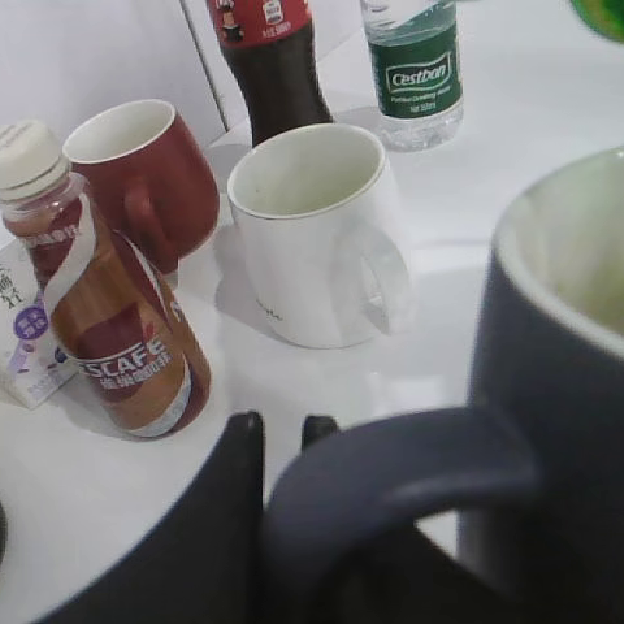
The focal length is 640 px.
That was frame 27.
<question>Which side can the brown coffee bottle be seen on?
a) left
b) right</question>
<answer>a) left</answer>
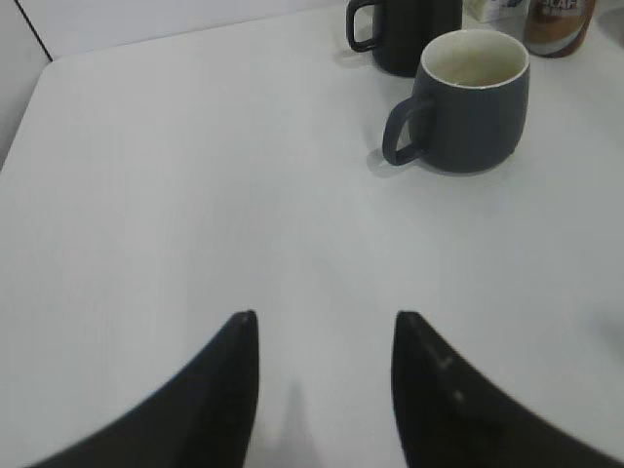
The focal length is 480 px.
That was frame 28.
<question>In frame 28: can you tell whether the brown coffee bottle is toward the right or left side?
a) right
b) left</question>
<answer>a) right</answer>
